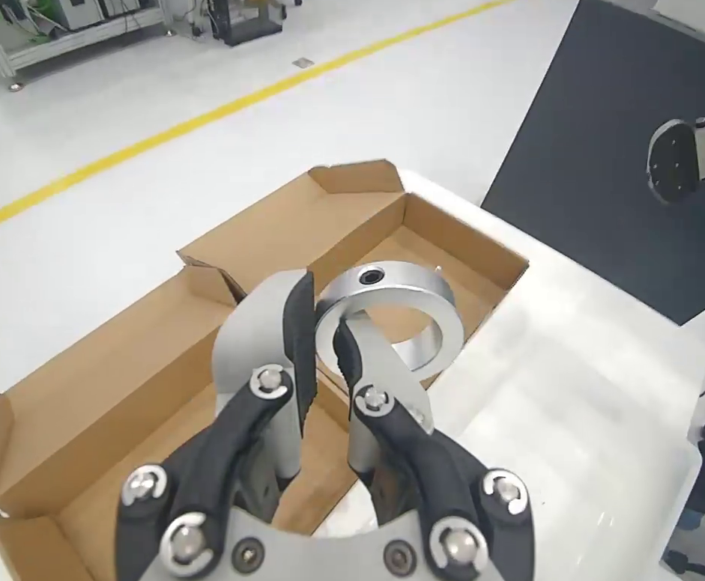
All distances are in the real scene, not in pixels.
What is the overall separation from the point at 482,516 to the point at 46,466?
0.428 m

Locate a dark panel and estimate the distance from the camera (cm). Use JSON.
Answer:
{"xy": [607, 129], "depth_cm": 97.8}

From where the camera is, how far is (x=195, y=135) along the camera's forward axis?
1903mm

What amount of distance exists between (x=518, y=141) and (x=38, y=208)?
1983mm

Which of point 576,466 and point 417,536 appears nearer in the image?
point 417,536

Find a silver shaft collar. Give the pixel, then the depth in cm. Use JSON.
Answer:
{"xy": [425, 291], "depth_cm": 12.2}

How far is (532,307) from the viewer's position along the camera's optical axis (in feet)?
1.819

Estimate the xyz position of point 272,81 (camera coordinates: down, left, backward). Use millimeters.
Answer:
(-1363, 522, -2328)

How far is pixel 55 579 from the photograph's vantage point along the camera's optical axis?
269mm

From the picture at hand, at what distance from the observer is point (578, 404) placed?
18.48 inches

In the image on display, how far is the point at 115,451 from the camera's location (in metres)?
0.362

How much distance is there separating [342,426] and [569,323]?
1.227 feet

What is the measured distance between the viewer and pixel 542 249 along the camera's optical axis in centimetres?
62.7

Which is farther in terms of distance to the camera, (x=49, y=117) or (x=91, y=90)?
(x=91, y=90)

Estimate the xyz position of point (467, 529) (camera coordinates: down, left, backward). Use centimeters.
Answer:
(4.2, -2.0, -6.1)

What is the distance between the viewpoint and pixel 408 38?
290.8cm

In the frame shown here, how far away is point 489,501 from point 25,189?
88.07 inches

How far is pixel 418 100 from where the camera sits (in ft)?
7.716
